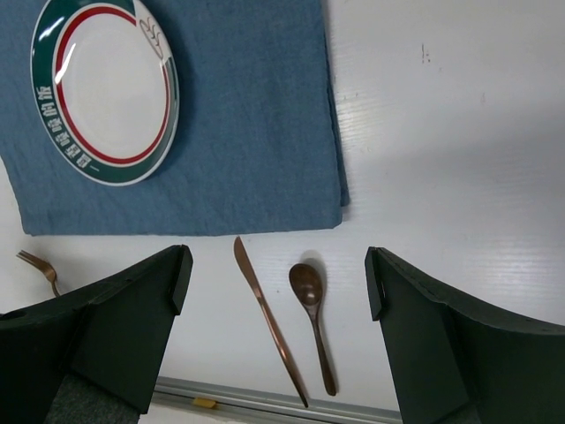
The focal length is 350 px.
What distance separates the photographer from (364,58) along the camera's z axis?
275 mm

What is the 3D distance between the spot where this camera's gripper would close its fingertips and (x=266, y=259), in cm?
21.7

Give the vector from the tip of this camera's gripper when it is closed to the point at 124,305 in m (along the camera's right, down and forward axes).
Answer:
(-0.041, 0.008, -0.052)

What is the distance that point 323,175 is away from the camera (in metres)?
0.30

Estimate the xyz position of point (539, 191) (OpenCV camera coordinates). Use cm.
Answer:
(18.6, -1.4, 25.6)

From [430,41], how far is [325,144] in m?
0.11

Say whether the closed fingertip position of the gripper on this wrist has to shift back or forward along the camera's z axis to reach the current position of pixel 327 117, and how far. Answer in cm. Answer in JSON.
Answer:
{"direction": "forward", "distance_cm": 14.4}

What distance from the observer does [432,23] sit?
0.825ft

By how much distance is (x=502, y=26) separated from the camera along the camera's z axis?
23.7cm

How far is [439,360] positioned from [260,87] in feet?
0.90

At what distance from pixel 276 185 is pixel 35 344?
0.27 meters

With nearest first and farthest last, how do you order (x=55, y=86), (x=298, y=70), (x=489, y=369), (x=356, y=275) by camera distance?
(x=489, y=369)
(x=298, y=70)
(x=356, y=275)
(x=55, y=86)

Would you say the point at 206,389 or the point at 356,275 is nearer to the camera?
the point at 356,275

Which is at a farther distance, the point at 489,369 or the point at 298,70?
the point at 298,70

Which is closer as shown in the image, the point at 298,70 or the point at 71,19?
the point at 298,70

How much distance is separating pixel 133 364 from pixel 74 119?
0.39m

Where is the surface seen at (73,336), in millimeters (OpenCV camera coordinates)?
(-47, 28, 75)

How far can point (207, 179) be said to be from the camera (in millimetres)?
356

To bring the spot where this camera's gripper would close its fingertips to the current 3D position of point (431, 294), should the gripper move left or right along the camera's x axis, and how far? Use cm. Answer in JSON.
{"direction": "right", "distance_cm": 4.3}

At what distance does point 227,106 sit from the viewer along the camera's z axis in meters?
0.33

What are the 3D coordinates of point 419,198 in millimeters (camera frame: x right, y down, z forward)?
(108, -9, 289)

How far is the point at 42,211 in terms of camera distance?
0.47 m

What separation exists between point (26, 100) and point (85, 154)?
117 millimetres

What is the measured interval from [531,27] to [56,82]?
0.46m

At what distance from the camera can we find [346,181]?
0.31 meters

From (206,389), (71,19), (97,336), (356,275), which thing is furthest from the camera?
(206,389)

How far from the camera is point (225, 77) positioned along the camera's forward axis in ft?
1.04
